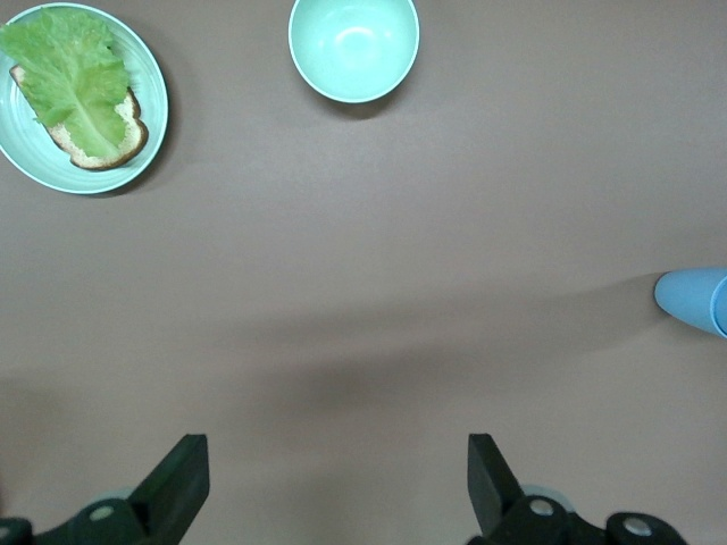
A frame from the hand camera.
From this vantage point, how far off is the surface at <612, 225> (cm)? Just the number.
53

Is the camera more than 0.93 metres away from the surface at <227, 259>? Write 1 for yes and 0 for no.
0

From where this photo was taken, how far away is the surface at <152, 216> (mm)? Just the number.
514

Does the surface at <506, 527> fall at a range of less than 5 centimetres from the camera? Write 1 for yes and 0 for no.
0

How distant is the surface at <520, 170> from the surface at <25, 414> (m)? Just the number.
0.68

